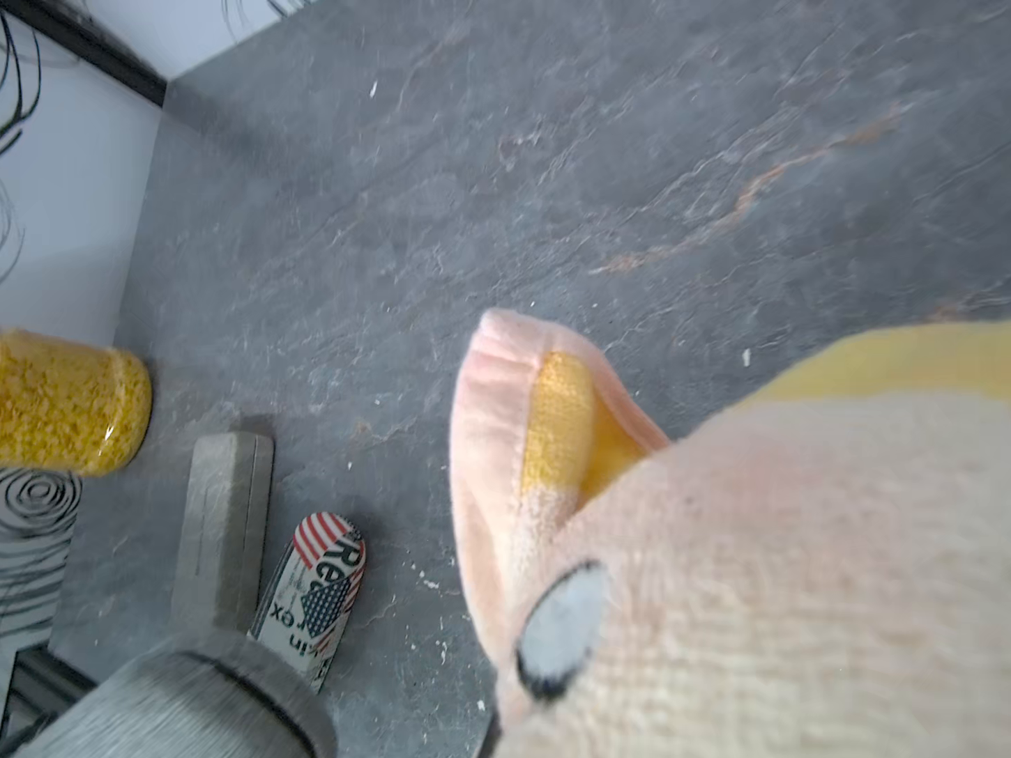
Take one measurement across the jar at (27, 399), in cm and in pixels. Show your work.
Real span ≈ 12.5 cm
Opposite edges: (24, 467), (30, 333)
Span in pixels = √((30 − 24)² + (467 − 333)²) = 134 px
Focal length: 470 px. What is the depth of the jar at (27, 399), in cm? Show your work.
Depth = focal length × real span / span in pixels = 470 × 12.5 / 134 = 43.8 cm
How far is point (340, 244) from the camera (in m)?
0.42
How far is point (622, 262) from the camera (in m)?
0.30
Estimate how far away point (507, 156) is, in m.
0.35
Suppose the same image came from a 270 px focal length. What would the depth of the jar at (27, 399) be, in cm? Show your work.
Depth = focal length × real span / span in pixels = 270 × 12.5 / 134 = 25.2 cm
